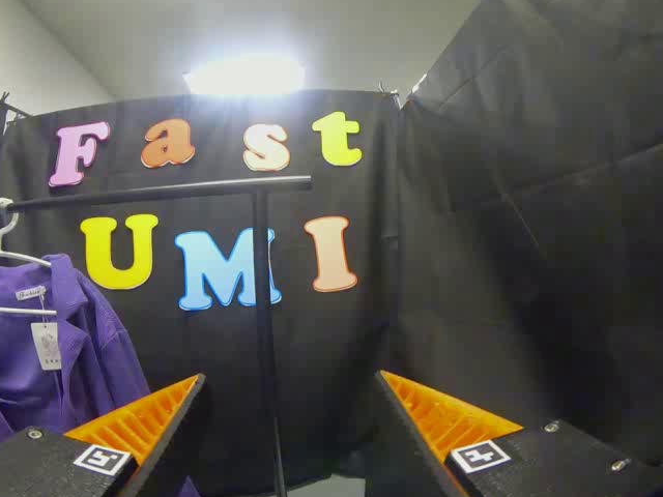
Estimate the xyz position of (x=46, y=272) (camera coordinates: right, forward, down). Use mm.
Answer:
(-433, 373, 53)

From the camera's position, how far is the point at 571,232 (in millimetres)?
530

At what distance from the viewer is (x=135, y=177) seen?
1128mm

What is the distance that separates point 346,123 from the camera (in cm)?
136.2

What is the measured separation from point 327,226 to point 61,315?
1016 mm

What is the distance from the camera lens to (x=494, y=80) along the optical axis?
0.661m

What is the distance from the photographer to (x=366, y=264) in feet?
4.194

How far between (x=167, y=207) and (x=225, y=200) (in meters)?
0.232

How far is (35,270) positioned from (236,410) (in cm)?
100.7

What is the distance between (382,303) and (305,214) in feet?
1.619

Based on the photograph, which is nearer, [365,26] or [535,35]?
[535,35]

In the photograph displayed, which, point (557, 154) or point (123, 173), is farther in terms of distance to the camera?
point (123, 173)

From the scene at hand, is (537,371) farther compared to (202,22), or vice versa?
(202,22)

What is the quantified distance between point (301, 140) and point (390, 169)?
390 mm

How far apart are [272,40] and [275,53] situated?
7.71 inches

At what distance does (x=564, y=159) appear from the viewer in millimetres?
518

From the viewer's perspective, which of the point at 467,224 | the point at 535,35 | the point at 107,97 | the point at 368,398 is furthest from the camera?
the point at 107,97

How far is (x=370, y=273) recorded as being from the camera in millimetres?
1277

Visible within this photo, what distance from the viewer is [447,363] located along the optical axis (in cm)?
86.2

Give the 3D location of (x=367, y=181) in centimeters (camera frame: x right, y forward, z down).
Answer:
(15.0, 133.0, -30.6)

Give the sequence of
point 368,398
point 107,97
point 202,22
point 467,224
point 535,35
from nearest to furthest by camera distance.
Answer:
point 535,35
point 467,224
point 368,398
point 202,22
point 107,97

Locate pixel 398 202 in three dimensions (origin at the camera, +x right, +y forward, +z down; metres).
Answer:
(0.266, 1.284, -0.202)

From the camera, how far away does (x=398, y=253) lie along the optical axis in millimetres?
1239
